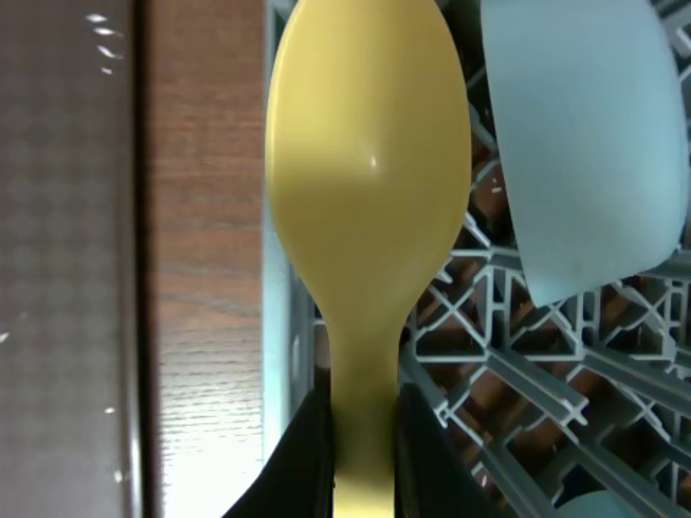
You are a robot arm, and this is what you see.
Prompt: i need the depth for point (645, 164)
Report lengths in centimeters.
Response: Roughly 13.6cm.

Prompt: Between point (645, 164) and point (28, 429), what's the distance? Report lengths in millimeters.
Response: Looks like 302mm.

